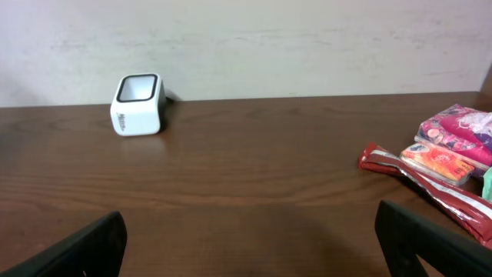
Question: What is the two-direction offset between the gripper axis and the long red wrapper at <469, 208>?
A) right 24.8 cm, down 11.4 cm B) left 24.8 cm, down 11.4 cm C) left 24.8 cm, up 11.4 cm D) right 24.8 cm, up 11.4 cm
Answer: A

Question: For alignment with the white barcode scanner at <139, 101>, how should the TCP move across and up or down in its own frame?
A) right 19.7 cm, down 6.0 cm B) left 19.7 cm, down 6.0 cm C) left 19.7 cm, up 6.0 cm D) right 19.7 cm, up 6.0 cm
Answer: B

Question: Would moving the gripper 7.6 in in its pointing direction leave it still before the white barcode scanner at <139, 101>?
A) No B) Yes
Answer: B

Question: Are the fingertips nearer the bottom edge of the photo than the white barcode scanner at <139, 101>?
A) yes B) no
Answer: A

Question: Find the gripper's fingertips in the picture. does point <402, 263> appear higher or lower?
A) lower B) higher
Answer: A

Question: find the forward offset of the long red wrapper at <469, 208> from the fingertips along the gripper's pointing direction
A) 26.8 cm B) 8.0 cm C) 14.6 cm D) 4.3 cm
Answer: C

